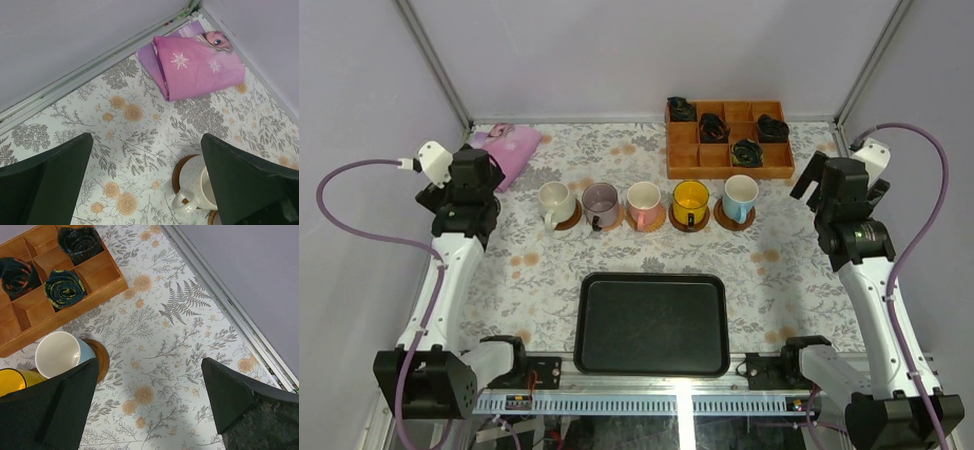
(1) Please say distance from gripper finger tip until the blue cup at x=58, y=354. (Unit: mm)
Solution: It's 278mm.
